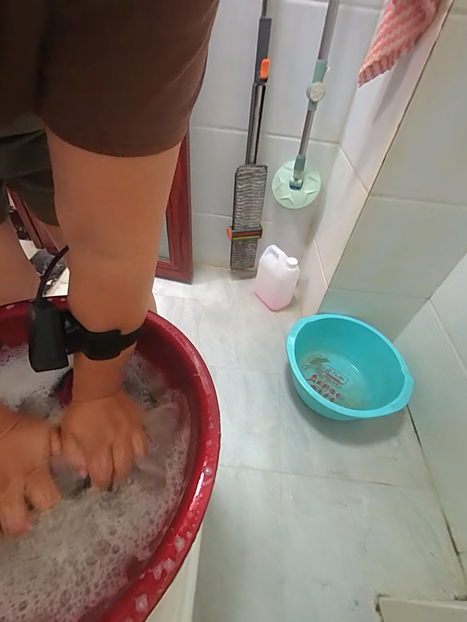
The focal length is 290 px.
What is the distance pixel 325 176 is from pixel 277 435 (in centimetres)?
82.1

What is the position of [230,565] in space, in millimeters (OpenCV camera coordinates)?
(-7, 554, 628)

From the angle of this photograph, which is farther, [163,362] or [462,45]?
[462,45]

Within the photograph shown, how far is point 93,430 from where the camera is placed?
33.5cm

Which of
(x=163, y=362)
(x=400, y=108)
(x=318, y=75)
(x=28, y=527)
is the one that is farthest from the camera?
(x=318, y=75)

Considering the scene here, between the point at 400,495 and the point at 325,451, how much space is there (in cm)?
20.3

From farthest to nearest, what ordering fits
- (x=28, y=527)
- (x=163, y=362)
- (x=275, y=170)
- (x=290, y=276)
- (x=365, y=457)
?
(x=290, y=276), (x=275, y=170), (x=365, y=457), (x=163, y=362), (x=28, y=527)

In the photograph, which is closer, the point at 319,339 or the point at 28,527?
the point at 28,527

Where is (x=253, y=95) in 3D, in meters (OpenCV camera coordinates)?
(0.055, -0.595, 0.799)

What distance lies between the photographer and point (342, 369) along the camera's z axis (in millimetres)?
1016

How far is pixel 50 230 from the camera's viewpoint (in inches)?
21.12

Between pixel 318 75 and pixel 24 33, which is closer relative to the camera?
pixel 24 33

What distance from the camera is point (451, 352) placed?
757 mm

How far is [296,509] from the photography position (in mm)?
721

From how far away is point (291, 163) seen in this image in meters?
0.879

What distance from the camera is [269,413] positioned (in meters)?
0.870

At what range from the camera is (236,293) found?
1.213 m

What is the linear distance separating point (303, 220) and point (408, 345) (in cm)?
56.0

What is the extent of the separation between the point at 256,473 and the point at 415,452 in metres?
0.461

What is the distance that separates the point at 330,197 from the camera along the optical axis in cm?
91.3

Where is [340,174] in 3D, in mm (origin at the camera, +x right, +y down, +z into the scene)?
(312, -396, 841)

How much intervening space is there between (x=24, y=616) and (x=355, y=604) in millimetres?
670

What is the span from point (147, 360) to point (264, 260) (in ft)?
2.433
